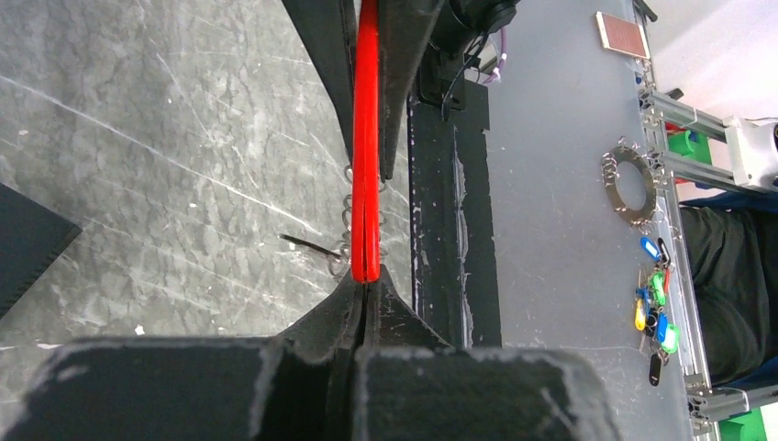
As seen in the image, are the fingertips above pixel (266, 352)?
yes
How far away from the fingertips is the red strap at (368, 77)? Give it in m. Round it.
0.07 meters
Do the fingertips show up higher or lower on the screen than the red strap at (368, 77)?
lower
